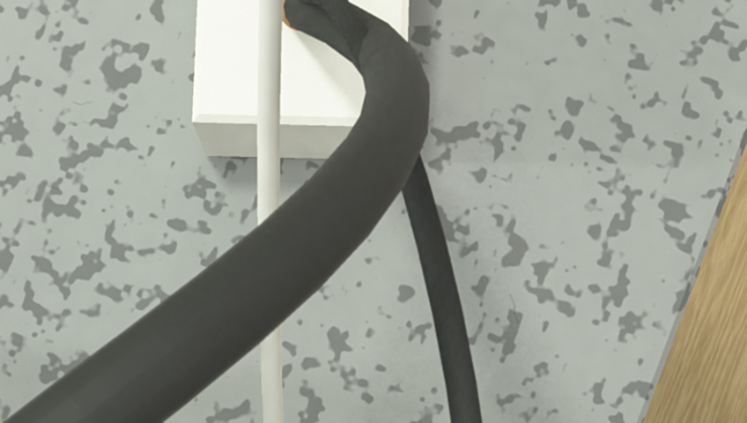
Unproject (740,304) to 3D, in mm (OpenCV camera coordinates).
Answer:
(242, 61, 1205)

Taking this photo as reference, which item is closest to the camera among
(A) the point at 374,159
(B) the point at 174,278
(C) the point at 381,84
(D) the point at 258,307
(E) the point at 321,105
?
(D) the point at 258,307

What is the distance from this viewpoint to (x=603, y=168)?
0.555 m

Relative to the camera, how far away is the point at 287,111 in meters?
0.510

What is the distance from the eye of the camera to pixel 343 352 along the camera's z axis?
545mm

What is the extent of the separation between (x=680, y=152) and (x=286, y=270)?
12.68 inches

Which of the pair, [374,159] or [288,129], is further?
[288,129]

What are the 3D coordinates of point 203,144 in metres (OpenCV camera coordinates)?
(-0.050, -0.020, 0.540)

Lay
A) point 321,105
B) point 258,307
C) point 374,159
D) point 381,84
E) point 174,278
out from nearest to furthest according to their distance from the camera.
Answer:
1. point 258,307
2. point 374,159
3. point 381,84
4. point 321,105
5. point 174,278

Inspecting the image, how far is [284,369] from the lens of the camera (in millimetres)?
544

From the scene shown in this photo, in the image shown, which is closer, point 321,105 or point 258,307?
point 258,307

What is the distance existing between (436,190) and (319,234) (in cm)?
29.4

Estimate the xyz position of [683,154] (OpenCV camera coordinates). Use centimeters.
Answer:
(9.4, -1.7, 55.6)

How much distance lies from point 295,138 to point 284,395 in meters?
0.077

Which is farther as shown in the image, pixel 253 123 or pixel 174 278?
pixel 174 278

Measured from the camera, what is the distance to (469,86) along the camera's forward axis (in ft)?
1.838

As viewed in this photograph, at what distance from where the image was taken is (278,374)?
17.18 inches

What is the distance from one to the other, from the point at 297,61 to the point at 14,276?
0.367 feet

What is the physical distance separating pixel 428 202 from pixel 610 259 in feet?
0.662

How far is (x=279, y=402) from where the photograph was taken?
44.2 cm

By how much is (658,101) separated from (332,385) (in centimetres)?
13.2

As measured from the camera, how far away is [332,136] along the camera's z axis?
0.524 m

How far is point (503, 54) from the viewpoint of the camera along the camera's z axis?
56.2 centimetres
